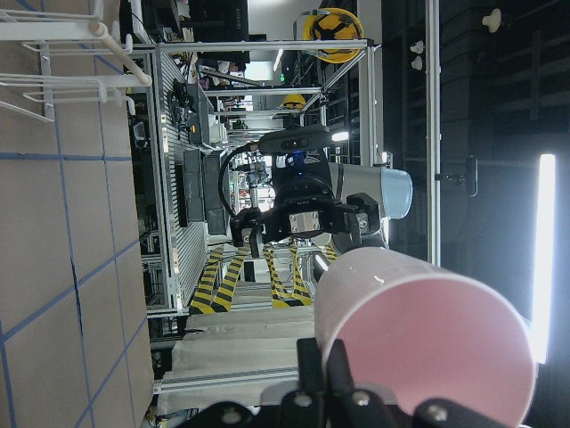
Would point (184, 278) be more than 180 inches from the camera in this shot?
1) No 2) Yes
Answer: 1
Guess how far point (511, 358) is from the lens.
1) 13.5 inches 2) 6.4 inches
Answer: 2
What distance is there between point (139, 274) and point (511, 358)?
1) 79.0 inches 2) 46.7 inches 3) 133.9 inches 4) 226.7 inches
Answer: 2
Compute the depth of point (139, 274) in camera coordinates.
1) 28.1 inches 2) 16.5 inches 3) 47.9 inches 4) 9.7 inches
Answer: 3
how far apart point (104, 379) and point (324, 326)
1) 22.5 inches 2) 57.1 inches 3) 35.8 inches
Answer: 3
